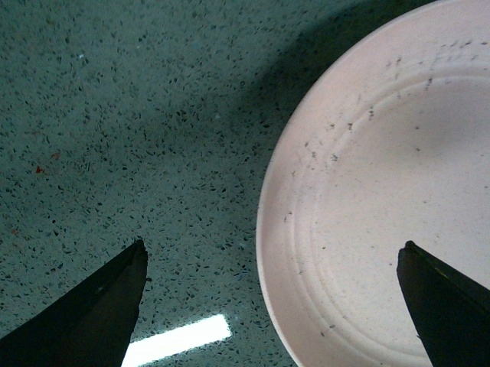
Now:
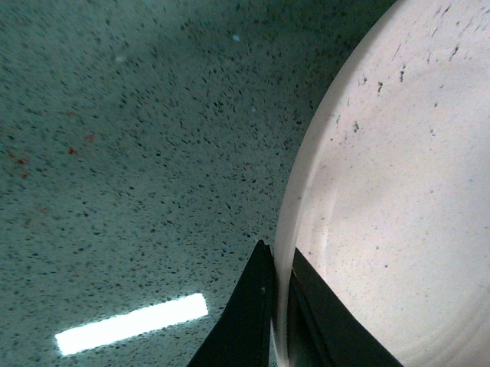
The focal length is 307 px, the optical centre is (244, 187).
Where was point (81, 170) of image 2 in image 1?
[49, 189]
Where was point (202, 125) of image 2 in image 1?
[166, 136]
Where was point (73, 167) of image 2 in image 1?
[41, 185]
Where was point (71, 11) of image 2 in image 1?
[33, 34]
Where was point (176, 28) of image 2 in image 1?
[134, 42]
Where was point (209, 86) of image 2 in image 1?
[170, 96]
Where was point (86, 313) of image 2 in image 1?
hidden
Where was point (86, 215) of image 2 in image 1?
[55, 233]
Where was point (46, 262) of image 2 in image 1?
[18, 284]
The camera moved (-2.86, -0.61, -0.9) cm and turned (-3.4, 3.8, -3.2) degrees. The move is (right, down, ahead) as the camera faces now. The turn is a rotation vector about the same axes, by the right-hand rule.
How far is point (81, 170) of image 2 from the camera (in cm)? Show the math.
Match in image 1: (49, 189)
Lens distortion: small
With the camera's turn undone = (49, 189) rotated by (3.4, -3.8, 3.2) degrees = (19, 158)
Parallax in x = 19 - 81 = -62 px
Pixels from centre = 19 - 244 = -225 px
Depth = (focal length × move right - pixels from centre × move ahead) / parallax = (307 × (-2.86) - (-225) × (-0.9)) / (-62) = (-878.02 - 202.5) / (-62) = -1080.52 / (-62) = 17.4 cm
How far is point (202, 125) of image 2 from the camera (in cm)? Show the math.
Match in image 1: (166, 136)
Lens distortion: small
With the camera's turn undone = (166, 136) rotated by (3.4, -3.8, 3.2) degrees = (146, 111)
Parallax in x = 146 - 202 = -56 px
Pixels from centre = 146 - 244 = -98 px
Depth = (focal length × move right - pixels from centre × move ahead) / parallax = (307 × (-2.86) - (-98) × (-0.9)) / (-56) = (-878.02 - 88.2) / (-56) = -966.22 / (-56) = 17.3 cm
